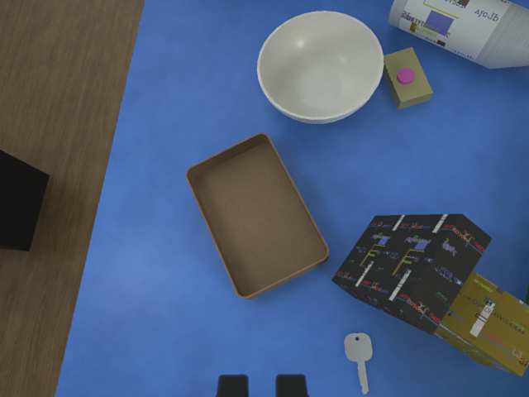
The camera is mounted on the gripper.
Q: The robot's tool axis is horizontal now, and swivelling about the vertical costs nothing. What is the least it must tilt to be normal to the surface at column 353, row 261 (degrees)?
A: 23
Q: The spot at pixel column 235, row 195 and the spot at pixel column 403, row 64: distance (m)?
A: 0.258
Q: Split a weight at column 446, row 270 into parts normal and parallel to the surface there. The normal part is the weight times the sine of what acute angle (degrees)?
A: 67
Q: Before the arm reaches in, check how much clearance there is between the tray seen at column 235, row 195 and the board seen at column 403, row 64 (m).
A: 0.157
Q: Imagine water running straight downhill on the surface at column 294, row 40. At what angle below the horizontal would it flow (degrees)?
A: 60
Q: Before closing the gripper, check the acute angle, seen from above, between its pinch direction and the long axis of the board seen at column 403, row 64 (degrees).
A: 76
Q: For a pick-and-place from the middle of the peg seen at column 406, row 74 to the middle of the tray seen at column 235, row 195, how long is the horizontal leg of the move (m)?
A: 0.243
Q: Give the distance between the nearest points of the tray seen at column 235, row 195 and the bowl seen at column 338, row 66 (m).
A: 0.030
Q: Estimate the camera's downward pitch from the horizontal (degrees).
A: 72
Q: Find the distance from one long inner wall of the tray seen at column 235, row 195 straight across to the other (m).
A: 0.106
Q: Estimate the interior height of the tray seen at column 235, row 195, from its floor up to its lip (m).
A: 0.026
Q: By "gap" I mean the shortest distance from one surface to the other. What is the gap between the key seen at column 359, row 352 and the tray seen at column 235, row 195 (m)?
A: 0.078
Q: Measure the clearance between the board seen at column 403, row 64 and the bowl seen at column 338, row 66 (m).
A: 0.021
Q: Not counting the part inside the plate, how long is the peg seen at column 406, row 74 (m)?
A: 0.006
